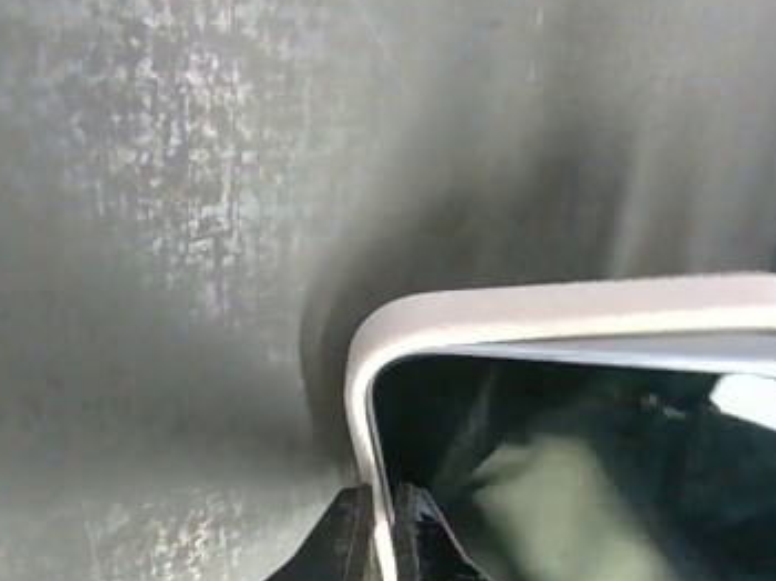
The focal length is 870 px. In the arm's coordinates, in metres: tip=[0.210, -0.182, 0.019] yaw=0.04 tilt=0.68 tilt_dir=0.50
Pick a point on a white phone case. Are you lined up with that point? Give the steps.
White phone case: at (588, 307)
Spot straight below the gripper: (352, 482)
Error right in the picture ≈ 0.020 m
Error up in the picture ≈ 0.042 m
Picture right, in the arm's axes = (cos(yaw), sin(yaw)) = (cos(0.04), sin(0.04)) = (0.999, 0.040)
Picture up, in the arm's axes = (-sin(yaw), cos(yaw)) = (-0.040, 0.999)
Move = error right × picture right + error up × picture up = 0.020 × (0.999, 0.040) + 0.042 × (-0.040, 0.999) = (0.018, 0.043) m
Goal = tip + move = (0.210, -0.182) + (0.018, 0.043) = (0.228, -0.139) m
Length of the move = √(0.018² + 0.043²) = 0.047 m
Lined up (within 0.02 m)? 0.047 ≥ 0.02, so no
